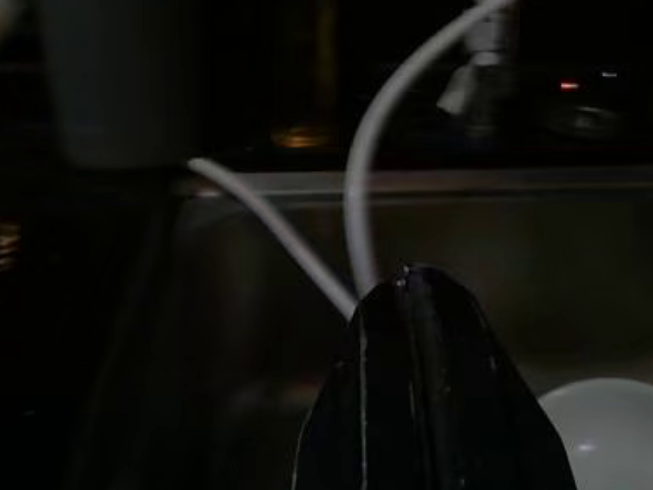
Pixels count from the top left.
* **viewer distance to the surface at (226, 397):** 21.9 in
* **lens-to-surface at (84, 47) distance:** 18.7 in
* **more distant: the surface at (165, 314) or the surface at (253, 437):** the surface at (253, 437)
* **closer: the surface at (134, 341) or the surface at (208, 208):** the surface at (134, 341)
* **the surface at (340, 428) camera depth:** 3.1 in
